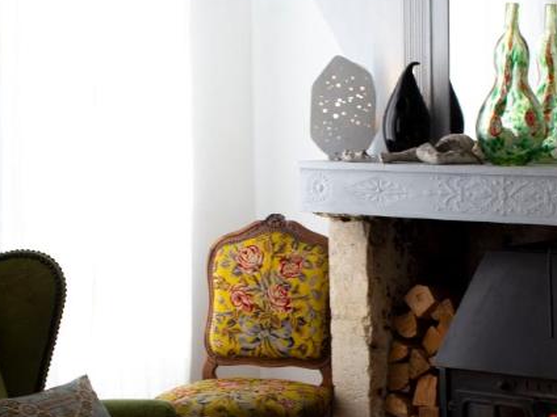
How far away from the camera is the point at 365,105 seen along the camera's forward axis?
512cm

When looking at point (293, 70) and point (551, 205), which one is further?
point (293, 70)

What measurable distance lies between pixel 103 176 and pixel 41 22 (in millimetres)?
596

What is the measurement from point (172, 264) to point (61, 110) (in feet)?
2.84

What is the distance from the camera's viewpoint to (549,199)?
4559 millimetres

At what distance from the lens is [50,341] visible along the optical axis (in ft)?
14.1

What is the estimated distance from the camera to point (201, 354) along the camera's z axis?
19.2ft

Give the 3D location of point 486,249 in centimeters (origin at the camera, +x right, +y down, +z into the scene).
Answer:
(73, 15, 536)

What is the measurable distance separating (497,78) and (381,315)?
3.05 feet

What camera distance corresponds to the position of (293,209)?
19.5ft

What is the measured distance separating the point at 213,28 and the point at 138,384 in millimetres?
1401

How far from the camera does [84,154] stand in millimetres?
5121

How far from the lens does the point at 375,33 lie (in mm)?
5173

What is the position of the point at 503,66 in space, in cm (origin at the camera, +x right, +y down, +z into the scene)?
(71, -45, 480)

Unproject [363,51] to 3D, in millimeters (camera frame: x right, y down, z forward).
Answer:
(297, -549, 5373)

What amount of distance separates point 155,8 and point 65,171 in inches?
30.8

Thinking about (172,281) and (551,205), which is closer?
(551,205)

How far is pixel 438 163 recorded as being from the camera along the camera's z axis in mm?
4812

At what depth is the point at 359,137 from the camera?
513 centimetres

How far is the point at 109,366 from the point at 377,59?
1397mm
